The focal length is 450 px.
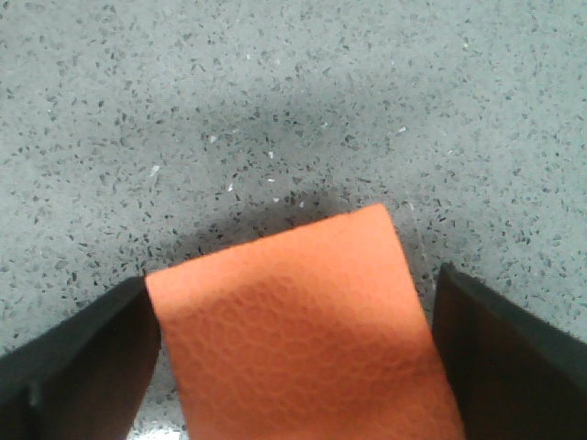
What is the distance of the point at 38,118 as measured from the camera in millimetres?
165

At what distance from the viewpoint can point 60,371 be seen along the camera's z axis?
69 millimetres

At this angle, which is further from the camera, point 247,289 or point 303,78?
point 303,78

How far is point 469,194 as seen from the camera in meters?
0.183

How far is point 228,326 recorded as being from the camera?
0.101 meters

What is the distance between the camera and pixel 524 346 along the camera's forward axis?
0.252ft

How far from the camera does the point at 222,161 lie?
0.171 meters

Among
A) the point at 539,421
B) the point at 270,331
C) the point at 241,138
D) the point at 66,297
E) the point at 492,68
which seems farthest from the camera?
the point at 492,68

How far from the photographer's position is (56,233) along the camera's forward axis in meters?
0.158

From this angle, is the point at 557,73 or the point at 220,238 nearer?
the point at 220,238

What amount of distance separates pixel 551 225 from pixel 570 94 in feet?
0.201

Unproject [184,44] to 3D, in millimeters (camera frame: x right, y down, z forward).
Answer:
(-43, -62, 180)

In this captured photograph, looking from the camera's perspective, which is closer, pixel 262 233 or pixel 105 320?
pixel 105 320

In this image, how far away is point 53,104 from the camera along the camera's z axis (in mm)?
167

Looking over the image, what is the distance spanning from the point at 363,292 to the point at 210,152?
9.0cm

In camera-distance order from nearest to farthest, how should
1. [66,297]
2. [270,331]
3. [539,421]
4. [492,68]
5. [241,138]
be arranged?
[539,421], [270,331], [66,297], [241,138], [492,68]

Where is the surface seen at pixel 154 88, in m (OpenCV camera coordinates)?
(-0.054, -0.043, 0.174)

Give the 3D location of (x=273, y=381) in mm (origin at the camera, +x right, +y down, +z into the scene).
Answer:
(-5, 40, 100)

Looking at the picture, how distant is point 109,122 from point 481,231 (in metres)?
0.150

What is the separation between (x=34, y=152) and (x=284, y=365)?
0.122 meters

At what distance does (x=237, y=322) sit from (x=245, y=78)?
109 mm

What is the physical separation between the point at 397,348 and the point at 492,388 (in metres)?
0.023

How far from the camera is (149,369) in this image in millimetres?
103
